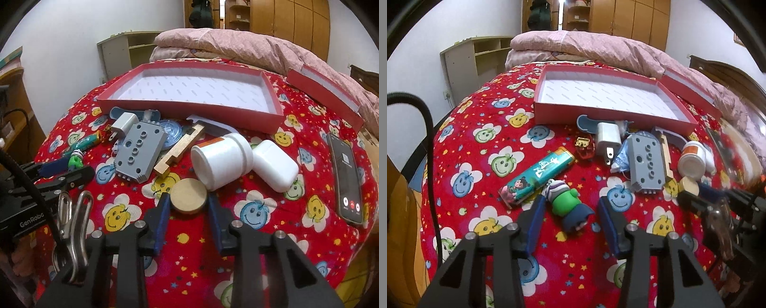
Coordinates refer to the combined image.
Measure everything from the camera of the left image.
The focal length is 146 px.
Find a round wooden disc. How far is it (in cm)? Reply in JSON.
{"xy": [189, 196], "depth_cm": 11.6}
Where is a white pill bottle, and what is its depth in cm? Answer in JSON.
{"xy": [221, 161], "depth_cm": 10.7}
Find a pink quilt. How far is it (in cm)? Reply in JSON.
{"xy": [237, 50], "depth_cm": 55.2}
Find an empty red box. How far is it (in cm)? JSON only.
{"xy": [189, 108], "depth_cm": 16.6}
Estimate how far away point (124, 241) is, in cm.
6.2
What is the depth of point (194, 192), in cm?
11.8
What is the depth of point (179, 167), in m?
0.147
